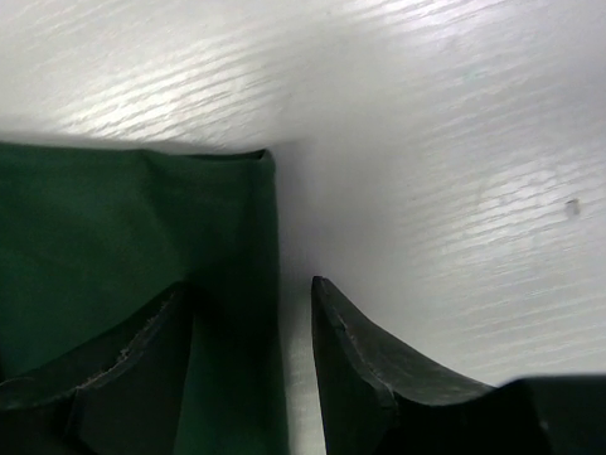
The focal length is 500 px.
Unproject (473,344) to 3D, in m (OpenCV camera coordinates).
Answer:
(0.052, 0.036, 0.155)

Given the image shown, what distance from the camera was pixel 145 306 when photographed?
0.117m

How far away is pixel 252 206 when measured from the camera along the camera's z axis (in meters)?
0.141

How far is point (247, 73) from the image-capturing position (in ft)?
0.444

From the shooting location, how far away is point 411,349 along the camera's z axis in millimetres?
93

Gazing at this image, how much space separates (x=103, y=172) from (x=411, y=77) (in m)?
0.090

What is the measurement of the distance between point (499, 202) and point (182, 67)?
0.096 meters

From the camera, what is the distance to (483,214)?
0.143 meters

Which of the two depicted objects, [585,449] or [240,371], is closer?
[585,449]

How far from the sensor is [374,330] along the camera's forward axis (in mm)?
103

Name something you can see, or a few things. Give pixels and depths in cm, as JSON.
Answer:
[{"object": "napkin", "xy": [115, 226], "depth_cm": 14.6}]

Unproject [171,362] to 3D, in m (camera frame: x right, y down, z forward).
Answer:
(-0.030, 0.031, 0.112)

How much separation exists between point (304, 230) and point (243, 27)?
0.193 ft

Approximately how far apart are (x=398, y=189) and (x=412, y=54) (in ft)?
0.118

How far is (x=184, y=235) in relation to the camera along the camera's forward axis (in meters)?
0.144

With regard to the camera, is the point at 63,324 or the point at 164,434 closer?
the point at 164,434

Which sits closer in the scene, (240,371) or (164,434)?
(164,434)

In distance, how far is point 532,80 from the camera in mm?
132
